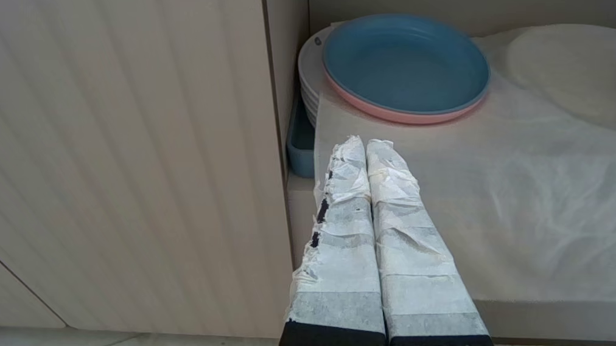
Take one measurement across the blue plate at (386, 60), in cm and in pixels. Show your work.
Real span: about 18.8 cm
Edges: (323, 50), (489, 77)
Span in pixels = sqrt((489 - 323)^2 + (77 - 50)^2) = 168 px
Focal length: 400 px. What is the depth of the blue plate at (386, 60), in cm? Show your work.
Depth = focal length * real span / span in pixels = 400 * 18.8 / 168 = 44.8 cm
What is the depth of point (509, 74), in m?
0.474
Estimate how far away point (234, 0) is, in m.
0.258
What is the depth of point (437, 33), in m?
0.503
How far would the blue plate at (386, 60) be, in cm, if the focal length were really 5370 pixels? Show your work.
Depth = focal length * real span / span in pixels = 5370 * 18.8 / 168 = 600.9 cm
